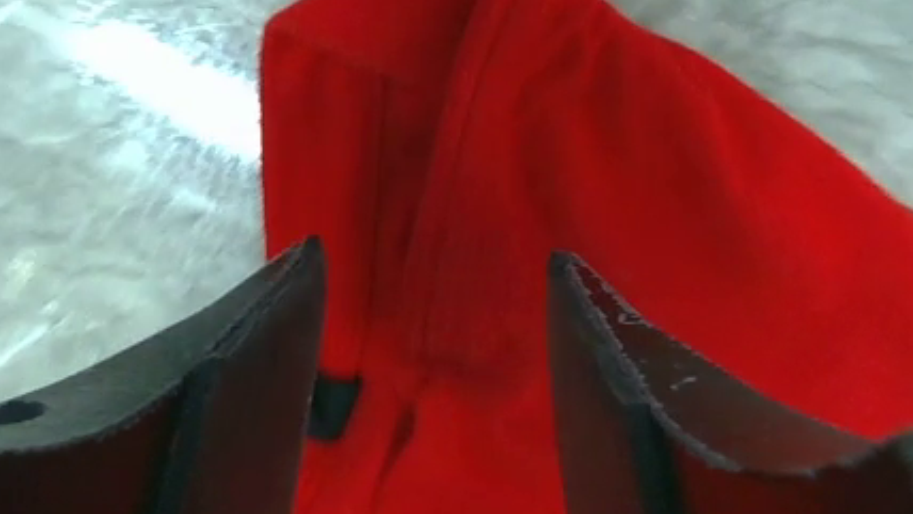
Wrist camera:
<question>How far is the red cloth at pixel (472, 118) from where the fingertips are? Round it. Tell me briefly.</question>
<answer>The distance from the fingertips to the red cloth at pixel (472, 118) is 3cm.</answer>
